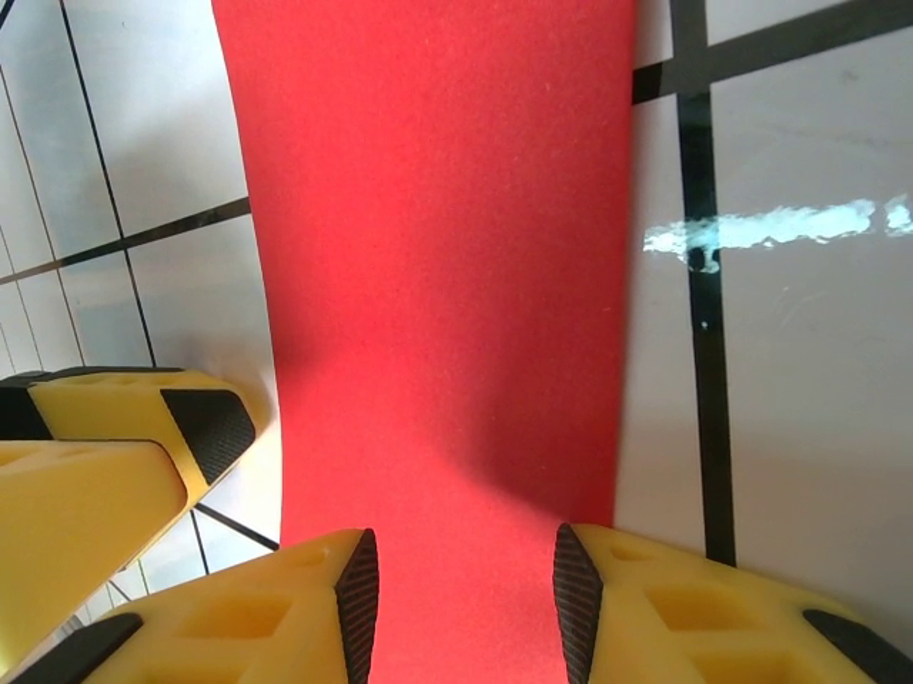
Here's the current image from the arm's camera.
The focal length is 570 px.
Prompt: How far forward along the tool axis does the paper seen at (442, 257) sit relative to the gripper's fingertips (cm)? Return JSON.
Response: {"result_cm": 2.5}

